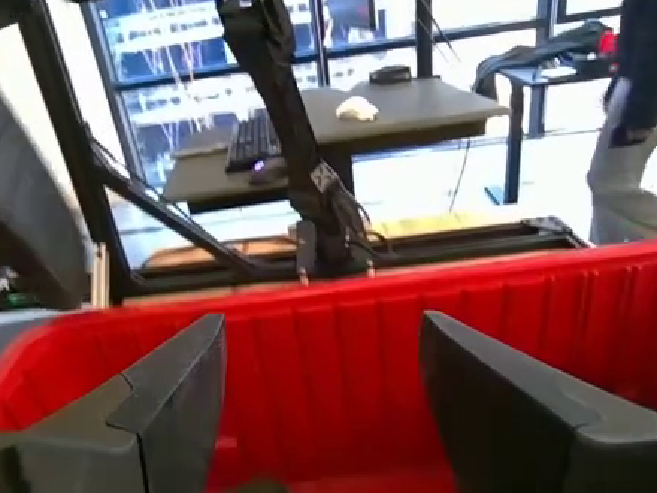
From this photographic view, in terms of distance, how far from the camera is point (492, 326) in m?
0.392

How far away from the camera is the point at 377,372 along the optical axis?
402 mm

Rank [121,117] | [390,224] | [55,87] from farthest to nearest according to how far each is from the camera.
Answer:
[121,117]
[390,224]
[55,87]

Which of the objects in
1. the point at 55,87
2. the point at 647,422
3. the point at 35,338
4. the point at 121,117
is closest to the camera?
the point at 647,422

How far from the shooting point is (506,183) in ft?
8.121

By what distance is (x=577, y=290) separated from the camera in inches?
15.23

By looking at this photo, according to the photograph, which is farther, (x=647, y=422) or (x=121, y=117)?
(x=121, y=117)

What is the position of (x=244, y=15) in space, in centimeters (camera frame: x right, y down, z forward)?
(-10.1, -27.4, 56.5)

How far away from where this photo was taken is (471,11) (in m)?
3.395

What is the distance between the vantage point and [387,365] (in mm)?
400

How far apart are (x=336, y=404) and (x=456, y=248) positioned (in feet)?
1.499

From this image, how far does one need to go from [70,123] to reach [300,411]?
0.520 metres

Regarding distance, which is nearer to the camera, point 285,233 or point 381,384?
point 381,384

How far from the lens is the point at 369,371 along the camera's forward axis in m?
0.401

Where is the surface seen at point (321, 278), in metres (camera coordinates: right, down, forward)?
(-0.012, 0.051, 0.769)

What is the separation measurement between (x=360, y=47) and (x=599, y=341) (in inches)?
125.31

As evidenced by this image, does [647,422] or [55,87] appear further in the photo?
[55,87]

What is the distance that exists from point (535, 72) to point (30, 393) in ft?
8.015

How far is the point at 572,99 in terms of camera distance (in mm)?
3413

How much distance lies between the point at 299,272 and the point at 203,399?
0.668m

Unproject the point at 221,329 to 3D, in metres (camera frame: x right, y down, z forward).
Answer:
(-0.021, 0.017, 0.094)

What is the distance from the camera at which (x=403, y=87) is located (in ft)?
4.438

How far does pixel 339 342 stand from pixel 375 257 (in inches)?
16.10
